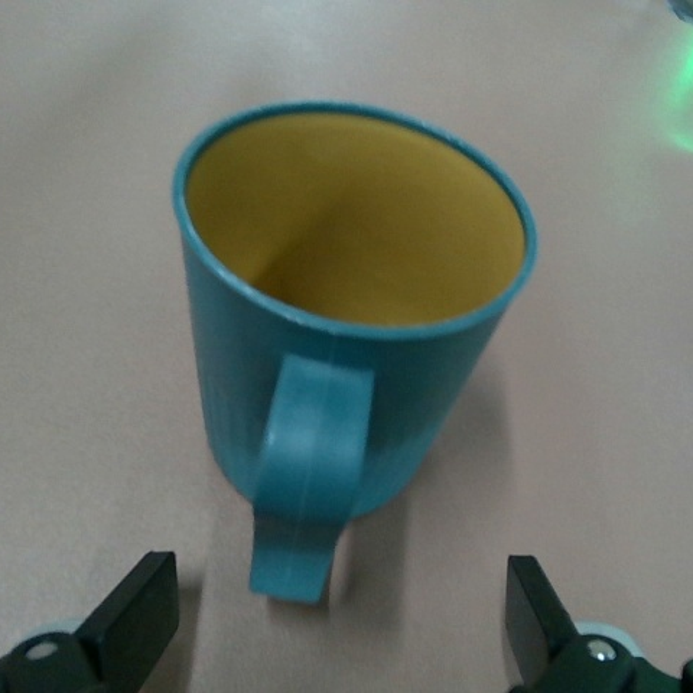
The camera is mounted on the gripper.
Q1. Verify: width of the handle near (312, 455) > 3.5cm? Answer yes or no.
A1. no

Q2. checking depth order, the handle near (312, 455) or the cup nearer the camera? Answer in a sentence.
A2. The nearer to the camera, of the handle near (312, 455) and the cup, is the handle.

